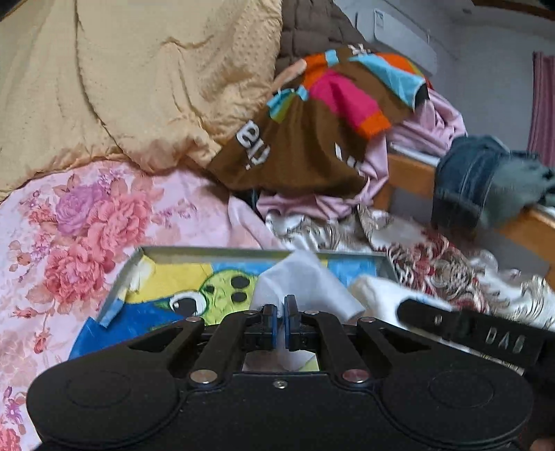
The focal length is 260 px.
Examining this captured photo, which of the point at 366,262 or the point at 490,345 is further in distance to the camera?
the point at 366,262

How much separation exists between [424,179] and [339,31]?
0.612m

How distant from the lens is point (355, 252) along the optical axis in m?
0.335

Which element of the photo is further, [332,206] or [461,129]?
[461,129]

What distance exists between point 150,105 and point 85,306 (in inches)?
21.67

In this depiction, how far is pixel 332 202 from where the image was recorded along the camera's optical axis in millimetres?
428

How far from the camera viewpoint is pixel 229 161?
0.509 m

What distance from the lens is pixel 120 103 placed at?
1.724 ft

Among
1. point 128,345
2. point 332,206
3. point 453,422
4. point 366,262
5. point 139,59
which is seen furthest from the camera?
point 139,59

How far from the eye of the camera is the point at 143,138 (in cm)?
47.0

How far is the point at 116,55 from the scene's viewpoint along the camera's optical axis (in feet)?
1.715

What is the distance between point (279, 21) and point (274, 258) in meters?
0.610

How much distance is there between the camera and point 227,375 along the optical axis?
0.061 m

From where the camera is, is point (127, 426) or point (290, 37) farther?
point (290, 37)

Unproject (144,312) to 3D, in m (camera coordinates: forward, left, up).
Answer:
(0.289, 0.173, -0.093)

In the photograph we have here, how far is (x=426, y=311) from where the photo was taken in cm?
14.5

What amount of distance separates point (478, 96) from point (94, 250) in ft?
9.868

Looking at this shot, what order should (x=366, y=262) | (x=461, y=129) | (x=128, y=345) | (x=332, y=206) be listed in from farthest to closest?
(x=461, y=129) > (x=332, y=206) > (x=366, y=262) > (x=128, y=345)

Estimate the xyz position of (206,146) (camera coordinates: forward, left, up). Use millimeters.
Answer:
(524, 161, 201)

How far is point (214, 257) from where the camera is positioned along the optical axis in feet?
1.147

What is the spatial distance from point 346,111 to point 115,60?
0.703 metres

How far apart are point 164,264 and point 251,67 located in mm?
502

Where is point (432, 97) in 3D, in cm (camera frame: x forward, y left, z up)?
(49.9, -38.0, 35.7)
